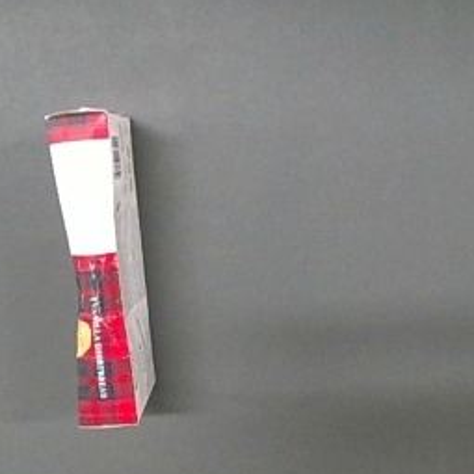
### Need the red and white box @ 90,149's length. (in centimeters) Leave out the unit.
21.0

